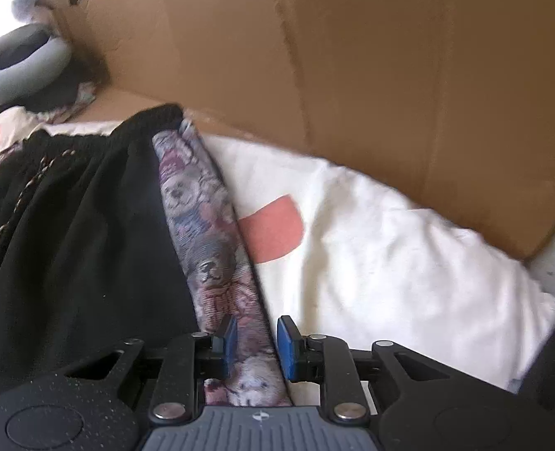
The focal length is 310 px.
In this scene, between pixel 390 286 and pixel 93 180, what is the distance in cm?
25.8

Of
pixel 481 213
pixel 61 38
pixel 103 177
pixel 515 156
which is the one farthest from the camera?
pixel 61 38

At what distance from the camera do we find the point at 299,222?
21.9cm

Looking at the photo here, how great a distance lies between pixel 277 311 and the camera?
0.18m

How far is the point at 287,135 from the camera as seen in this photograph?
295 mm

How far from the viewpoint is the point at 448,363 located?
5.52 inches

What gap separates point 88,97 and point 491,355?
0.71 metres

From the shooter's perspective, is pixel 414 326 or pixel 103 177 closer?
pixel 414 326

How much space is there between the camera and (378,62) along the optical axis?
0.558 ft

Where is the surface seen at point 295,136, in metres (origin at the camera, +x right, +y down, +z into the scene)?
(0.017, -0.087, 0.289)

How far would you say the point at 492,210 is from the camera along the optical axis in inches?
7.17

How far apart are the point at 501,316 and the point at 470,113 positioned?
12.4 centimetres

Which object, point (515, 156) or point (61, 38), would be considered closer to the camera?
point (515, 156)

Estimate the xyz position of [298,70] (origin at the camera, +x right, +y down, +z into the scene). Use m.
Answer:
(0.018, -0.125, 0.225)

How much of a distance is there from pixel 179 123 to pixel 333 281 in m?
0.21

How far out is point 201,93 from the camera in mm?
350

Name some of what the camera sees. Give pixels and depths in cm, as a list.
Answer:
- teddy-print strip (199, 233): 19.1 cm

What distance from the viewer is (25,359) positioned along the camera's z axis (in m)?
0.15
